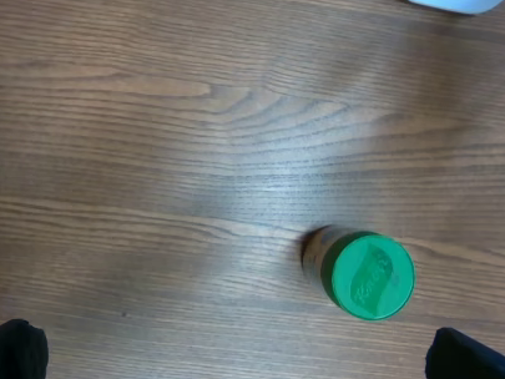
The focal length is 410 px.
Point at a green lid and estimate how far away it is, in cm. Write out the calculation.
Position in the image: (374, 268)
Edges: (373, 235), (373, 319)
Span in pixels = 319 - 235 = 84 px
True span ≈ 6.4 cm
Depth = focal length * true span / span in pixels = 410 * 6.4 / 84 = 31.2 cm
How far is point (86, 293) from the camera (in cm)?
36.6
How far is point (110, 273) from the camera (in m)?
0.367
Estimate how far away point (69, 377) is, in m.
0.367
